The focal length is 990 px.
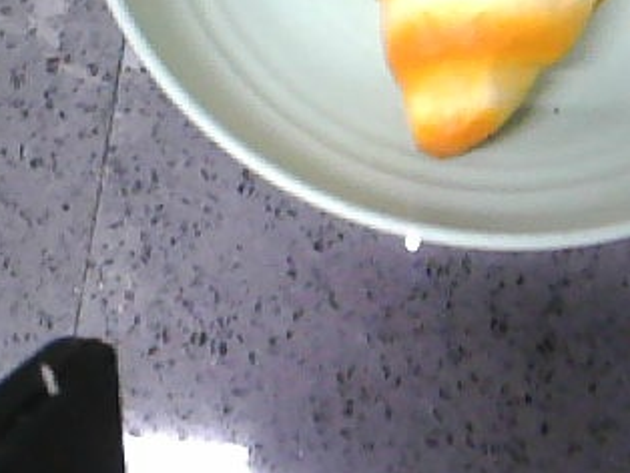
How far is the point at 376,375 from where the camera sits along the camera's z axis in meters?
0.229

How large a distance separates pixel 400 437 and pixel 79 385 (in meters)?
0.131

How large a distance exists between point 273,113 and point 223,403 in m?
0.067

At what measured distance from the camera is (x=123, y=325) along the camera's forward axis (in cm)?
23.8

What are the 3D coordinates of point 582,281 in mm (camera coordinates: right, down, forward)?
(61, 10, 224)

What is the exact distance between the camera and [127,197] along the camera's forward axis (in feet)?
0.792

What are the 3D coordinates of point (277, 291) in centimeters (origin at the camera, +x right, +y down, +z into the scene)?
(-0.8, 1.3, 23.4)

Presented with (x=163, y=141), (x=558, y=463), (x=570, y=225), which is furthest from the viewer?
(x=163, y=141)

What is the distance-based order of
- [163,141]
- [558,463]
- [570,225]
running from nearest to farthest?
[570,225], [558,463], [163,141]

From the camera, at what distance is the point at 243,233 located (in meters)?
0.237

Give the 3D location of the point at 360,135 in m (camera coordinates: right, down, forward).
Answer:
(0.010, -0.023, 0.225)

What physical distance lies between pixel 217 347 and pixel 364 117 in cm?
6.3

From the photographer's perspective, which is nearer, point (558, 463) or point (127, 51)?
point (558, 463)

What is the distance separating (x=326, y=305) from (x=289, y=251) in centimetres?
1.5

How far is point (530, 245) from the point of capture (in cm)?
19.8

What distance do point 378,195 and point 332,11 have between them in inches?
2.08

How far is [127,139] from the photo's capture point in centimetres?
24.3

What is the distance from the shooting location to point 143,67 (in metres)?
0.245

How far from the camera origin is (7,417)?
9.7 centimetres

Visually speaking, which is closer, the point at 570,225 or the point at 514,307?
the point at 570,225

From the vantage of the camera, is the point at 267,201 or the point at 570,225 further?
the point at 267,201

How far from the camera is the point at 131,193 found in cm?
24.1
